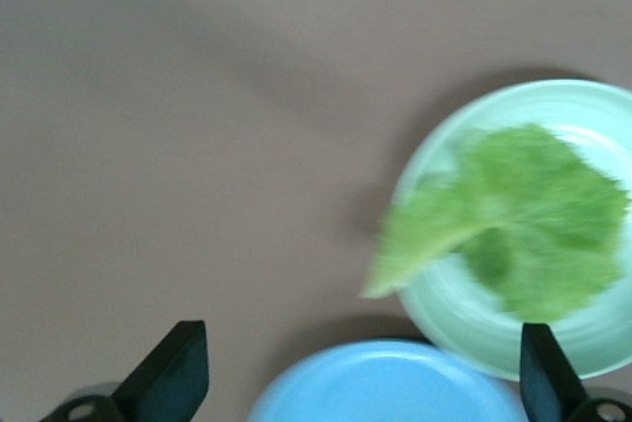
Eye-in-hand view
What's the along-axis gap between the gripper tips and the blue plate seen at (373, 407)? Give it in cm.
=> 20.2 centimetres
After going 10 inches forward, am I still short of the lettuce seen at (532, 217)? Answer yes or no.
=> No
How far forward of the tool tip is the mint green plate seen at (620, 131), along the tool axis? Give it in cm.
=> 16.6 centimetres
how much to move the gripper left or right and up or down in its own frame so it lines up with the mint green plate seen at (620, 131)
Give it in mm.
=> 146 millimetres to the right, then 60 millimetres up
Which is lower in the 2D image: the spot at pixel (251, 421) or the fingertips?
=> The spot at pixel (251, 421)
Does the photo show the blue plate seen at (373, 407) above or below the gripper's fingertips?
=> Below
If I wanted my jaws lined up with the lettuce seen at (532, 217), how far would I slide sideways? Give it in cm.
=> 9.4 centimetres to the right
